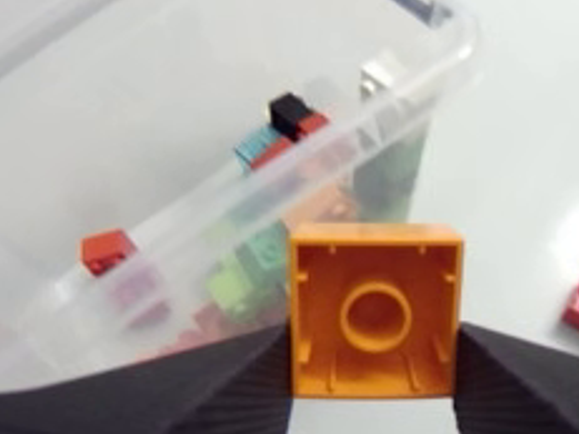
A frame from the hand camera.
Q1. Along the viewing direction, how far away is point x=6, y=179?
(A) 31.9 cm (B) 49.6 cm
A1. (A)

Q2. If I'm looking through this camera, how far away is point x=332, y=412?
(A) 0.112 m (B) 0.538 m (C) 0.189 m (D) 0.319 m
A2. (D)

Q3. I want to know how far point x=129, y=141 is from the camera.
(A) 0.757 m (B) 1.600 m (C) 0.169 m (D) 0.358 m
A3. (D)

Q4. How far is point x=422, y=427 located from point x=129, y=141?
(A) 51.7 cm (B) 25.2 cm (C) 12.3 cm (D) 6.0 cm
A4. (B)

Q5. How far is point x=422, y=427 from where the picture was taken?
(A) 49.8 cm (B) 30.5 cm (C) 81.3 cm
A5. (B)

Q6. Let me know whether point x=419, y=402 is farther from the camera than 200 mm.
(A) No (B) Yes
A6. (B)

